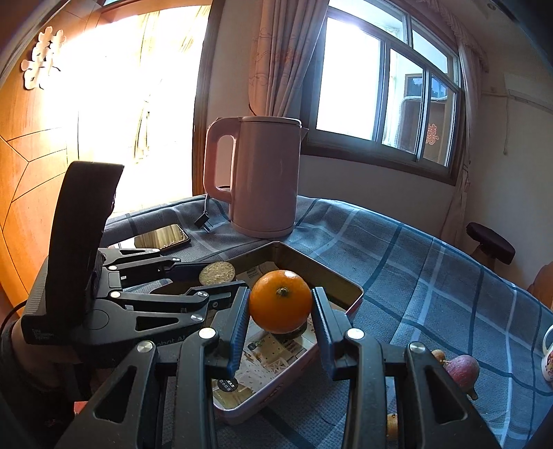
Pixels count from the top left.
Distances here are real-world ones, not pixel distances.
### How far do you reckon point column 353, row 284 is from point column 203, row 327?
Somewhere around 18.1 cm.

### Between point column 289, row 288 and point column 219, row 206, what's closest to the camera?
Point column 289, row 288 is the nearer one.

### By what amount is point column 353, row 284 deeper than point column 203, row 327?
Point column 353, row 284 is farther by 12.5 cm.

